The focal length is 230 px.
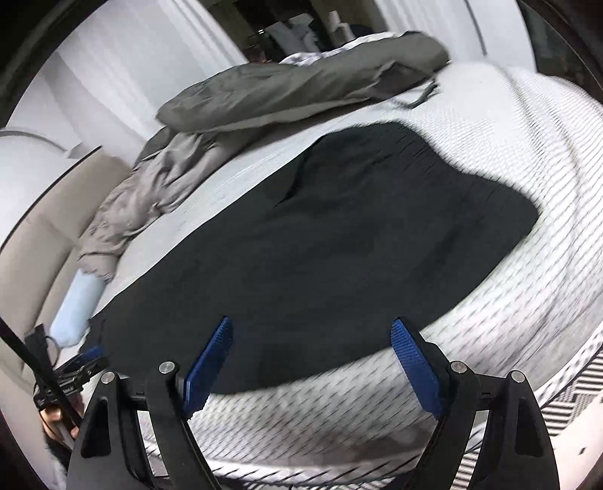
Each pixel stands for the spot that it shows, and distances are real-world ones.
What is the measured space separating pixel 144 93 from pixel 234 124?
1.299 m

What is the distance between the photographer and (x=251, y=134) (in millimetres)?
576

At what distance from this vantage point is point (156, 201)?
0.657 metres

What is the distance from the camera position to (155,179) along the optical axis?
62.9 cm

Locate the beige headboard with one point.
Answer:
(34, 234)

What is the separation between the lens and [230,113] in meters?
0.469

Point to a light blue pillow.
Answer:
(77, 305)

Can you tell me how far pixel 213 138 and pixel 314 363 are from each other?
0.652m

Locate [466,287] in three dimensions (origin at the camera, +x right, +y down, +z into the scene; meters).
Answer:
(0.106, 0.022, 0.128)

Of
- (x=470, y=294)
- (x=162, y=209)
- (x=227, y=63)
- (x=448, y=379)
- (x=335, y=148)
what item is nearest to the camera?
(x=448, y=379)

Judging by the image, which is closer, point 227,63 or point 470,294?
point 470,294

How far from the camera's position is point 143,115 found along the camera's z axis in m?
1.101

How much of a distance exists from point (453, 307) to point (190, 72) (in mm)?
1681

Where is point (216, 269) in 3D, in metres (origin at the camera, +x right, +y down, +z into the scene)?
(-0.113, 0.018, 0.270)

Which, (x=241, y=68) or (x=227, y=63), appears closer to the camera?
(x=241, y=68)

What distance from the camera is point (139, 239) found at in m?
0.687

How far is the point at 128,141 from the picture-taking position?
1209 mm

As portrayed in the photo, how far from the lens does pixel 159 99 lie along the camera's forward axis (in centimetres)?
104.9

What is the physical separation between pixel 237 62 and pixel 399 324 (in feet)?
5.213
